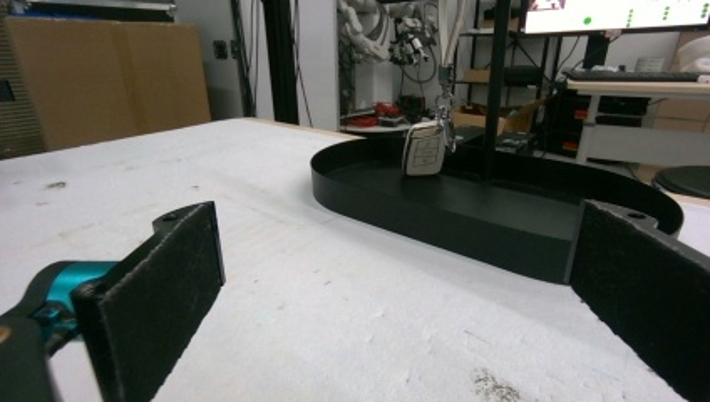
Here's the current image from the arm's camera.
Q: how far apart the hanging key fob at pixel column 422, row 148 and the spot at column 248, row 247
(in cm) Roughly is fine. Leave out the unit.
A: 20
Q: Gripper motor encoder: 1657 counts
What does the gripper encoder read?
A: 1657 counts.
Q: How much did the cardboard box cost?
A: Can't tell from the photo.
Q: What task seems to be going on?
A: A key fob on a strap seems to be being lowered into or lifted out of a black tray.
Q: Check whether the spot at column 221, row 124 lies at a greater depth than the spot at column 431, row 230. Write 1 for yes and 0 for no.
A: 1
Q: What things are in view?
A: Key fob, strap, black oval tray, white tabletop, gripper fingers, cardboard box, robot arm, shelves, monitor, keyboard.
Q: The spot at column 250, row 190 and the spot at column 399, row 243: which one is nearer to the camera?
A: spot at column 399, row 243
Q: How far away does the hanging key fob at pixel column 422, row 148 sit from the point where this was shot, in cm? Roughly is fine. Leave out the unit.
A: 37
